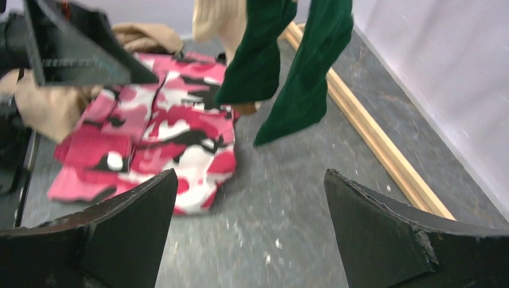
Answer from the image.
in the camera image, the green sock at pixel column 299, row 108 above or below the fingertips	above
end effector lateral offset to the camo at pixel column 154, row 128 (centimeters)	left by 16
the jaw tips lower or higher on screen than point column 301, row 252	higher
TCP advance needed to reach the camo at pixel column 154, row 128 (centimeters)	21
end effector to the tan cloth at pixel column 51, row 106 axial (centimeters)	24
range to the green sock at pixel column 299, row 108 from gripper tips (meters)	0.09
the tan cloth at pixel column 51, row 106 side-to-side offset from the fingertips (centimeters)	left by 34
